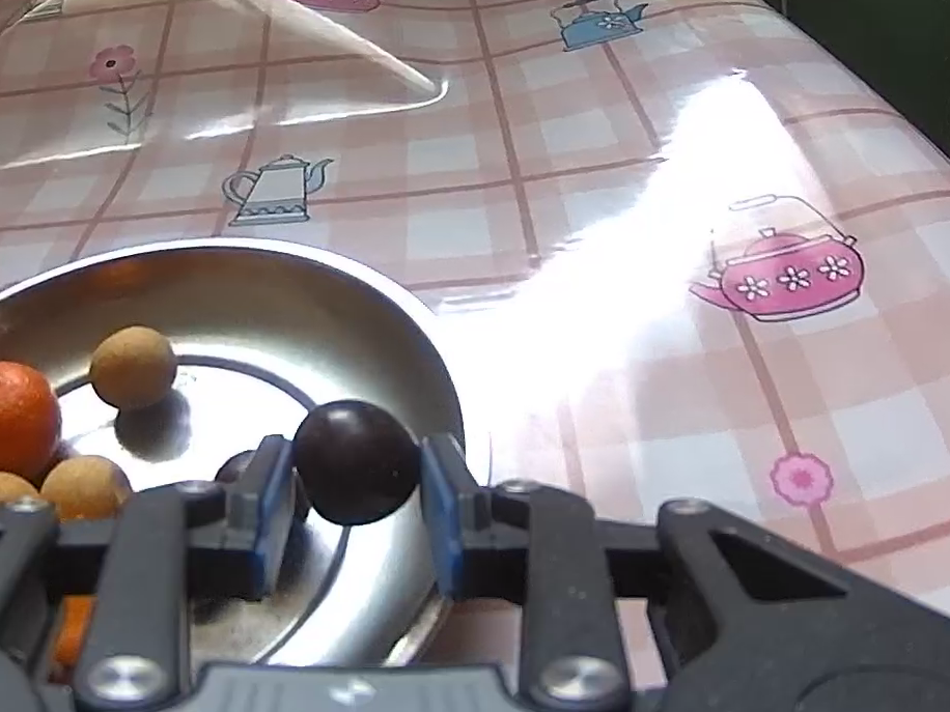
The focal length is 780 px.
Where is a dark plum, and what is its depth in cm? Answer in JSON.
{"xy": [359, 461], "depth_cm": 13.2}
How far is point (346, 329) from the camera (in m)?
0.222
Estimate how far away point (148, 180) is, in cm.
34.1
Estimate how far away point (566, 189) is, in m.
0.283
